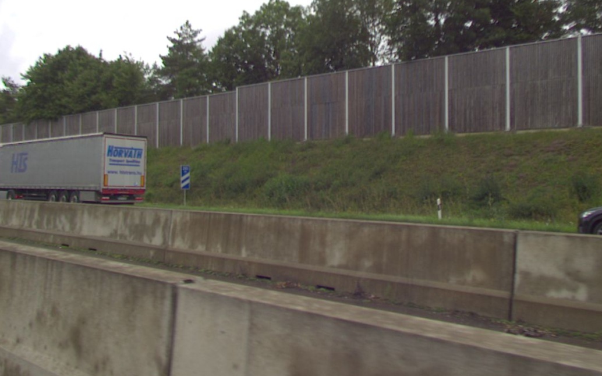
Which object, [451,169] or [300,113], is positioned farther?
[300,113]

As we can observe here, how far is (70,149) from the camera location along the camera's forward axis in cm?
3205

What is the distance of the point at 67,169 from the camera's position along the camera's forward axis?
32104 millimetres

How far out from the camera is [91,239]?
11543 mm

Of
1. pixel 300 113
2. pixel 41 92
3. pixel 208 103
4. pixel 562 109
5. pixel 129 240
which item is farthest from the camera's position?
pixel 41 92

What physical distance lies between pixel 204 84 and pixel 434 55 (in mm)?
26324

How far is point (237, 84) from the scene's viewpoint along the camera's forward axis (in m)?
54.1

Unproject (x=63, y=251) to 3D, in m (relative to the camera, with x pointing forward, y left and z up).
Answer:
(12.14, 4.92, -1.26)

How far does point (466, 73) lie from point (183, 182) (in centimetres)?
2187

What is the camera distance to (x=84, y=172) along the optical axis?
102 feet

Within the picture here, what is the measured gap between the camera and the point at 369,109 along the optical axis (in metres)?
40.4

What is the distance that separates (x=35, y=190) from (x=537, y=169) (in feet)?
92.1

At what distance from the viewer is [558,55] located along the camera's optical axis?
31747mm

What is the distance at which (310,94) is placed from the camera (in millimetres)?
44128

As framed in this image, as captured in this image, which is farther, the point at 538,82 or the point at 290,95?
the point at 290,95

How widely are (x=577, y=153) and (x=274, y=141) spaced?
23.7 metres

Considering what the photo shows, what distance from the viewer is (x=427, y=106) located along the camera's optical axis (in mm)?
37366

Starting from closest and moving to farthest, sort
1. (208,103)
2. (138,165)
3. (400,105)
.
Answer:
(138,165) < (400,105) < (208,103)

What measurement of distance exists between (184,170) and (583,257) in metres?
43.1

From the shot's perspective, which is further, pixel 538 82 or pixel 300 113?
pixel 300 113

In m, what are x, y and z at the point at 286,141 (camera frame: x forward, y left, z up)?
(43.93, 1.10, 3.41)

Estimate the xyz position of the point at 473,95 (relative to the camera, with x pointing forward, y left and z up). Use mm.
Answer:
(35188, -10558, 5531)

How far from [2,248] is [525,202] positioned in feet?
68.5
